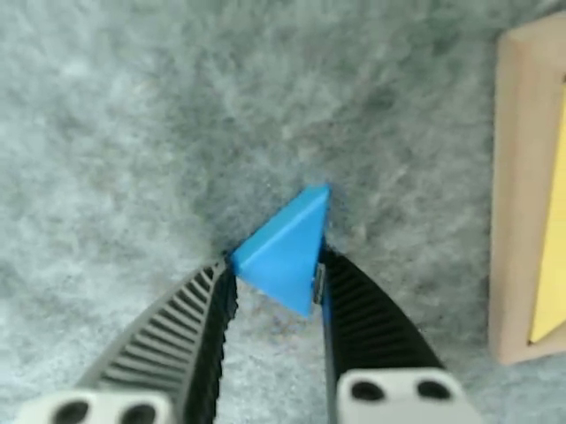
Operator: What's the z-distance of the spot at pixel (242, 230) from the camera? Tell me briefly.
Robot: Estimated at 10.9 cm.
Operator: How far off is the spot at pixel (68, 257) from the spot at pixel (310, 115)? Tell me briefly.
Robot: The distance is about 7.7 cm.
Operator: what is distance of the spot at pixel (165, 283) to the camera
Tell me briefly.
Robot: Its depth is about 11.9 cm.
Operator: I'm checking: the spot at pixel (310, 115) further than 5 cm from the camera? Return a boolean.
Robot: true
Operator: Is it more than 4 cm from the camera to the spot at pixel (312, 148)? Return a boolean.
Robot: true
Operator: Which has the larger depth value, the spot at pixel (290, 60) or the spot at pixel (530, 247)? Tell me briefly.
Robot: The spot at pixel (530, 247), by depth.
Operator: Compute the depth of the spot at pixel (68, 257) in camera coordinates. Tell me briefly.
Robot: The spot at pixel (68, 257) sits about 11.1 cm away.
Operator: Estimate the distance that separates the spot at pixel (530, 247) and the spot at pixel (165, 283). Tell me briefly.
Robot: They're about 10.4 cm apart.
